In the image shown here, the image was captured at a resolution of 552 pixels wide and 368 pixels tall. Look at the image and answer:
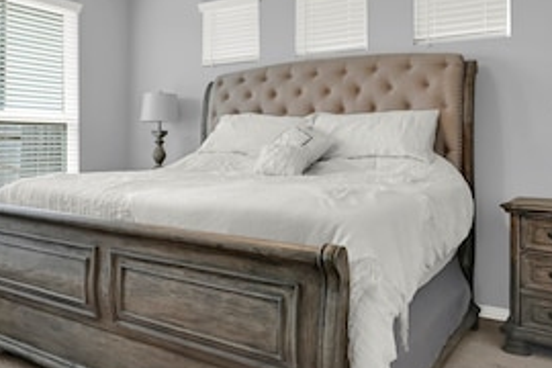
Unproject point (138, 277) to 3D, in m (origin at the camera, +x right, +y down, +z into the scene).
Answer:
(-0.57, 0.37, 2.29)

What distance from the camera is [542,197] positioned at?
3816mm

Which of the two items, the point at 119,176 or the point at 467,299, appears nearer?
the point at 119,176

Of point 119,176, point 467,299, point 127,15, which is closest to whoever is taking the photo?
point 119,176

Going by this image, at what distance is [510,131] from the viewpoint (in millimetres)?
3947

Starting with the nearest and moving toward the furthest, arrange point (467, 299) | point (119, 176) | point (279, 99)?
point (119, 176)
point (467, 299)
point (279, 99)

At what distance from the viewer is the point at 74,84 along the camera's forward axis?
498cm

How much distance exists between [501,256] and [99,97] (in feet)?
11.8

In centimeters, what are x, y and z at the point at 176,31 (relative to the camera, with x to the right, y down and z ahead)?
(-95, -145, 523)

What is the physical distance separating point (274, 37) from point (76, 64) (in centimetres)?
183

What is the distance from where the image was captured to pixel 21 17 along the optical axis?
4427 mm

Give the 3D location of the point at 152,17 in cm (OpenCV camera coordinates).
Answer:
(-123, -164, 539)

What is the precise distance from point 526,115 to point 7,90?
3.78 meters

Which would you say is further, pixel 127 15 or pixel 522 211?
pixel 127 15

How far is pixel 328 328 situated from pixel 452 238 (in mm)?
1485

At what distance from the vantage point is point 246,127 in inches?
167

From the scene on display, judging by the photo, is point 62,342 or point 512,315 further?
point 512,315

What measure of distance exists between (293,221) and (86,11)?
3.92 m

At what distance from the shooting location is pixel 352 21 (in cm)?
438

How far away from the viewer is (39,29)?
15.1 ft

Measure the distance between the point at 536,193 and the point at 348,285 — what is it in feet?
8.07

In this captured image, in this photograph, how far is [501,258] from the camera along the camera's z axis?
13.1 feet

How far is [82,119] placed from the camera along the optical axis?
5081 millimetres
